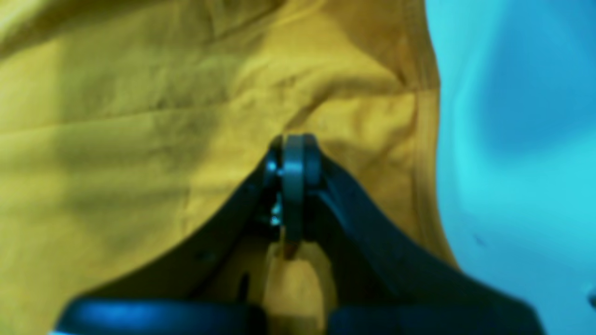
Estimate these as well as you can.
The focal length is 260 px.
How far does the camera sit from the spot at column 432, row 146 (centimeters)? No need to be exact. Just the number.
12
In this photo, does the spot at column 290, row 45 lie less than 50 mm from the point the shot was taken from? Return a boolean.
False
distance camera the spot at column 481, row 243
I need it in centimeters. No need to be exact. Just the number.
11
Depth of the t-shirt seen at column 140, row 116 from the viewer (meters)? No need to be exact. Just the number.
0.13
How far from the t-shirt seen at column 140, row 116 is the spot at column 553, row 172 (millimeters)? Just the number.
202
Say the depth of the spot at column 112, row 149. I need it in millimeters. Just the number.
133
